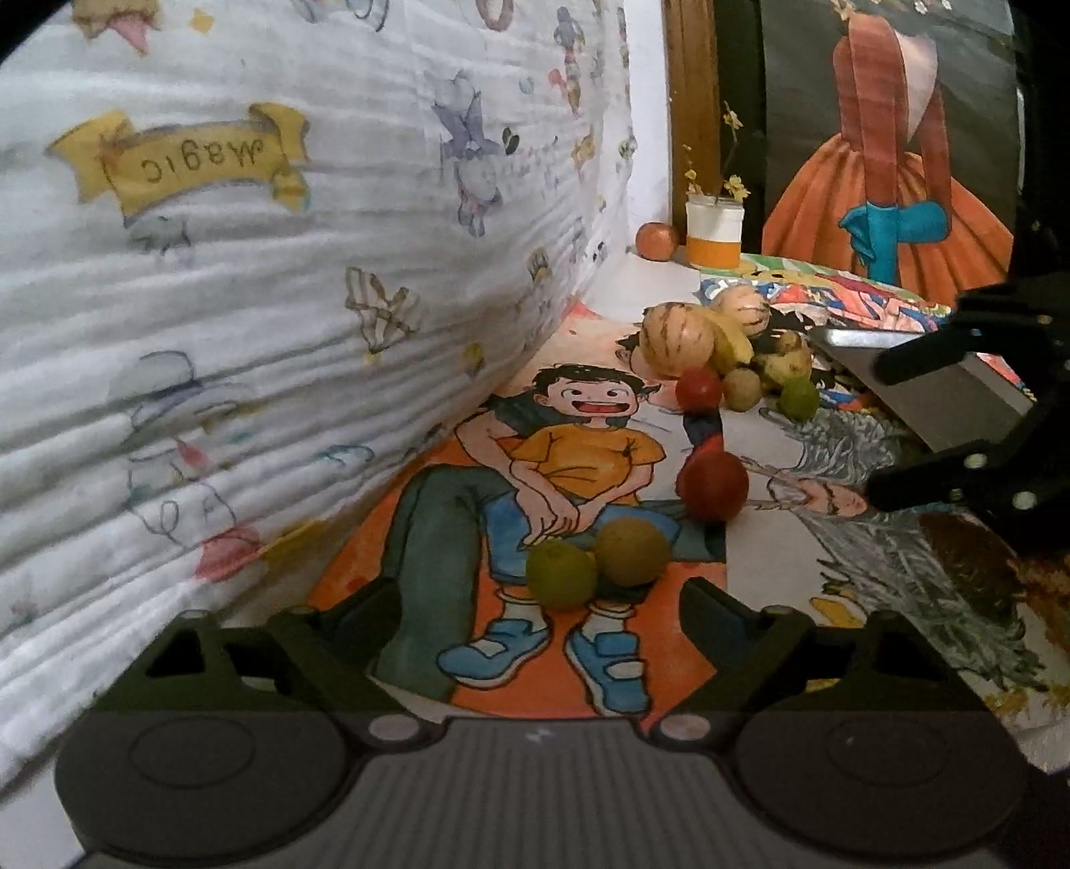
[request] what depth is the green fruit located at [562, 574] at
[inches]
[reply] roughly 6.6 in
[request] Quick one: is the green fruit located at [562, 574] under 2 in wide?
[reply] yep
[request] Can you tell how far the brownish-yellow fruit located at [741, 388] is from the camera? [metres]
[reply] roughly 0.282 m
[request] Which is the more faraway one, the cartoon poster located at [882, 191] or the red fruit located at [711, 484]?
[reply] the cartoon poster
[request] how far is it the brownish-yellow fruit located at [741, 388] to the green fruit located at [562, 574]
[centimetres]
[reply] roughly 18.3 cm
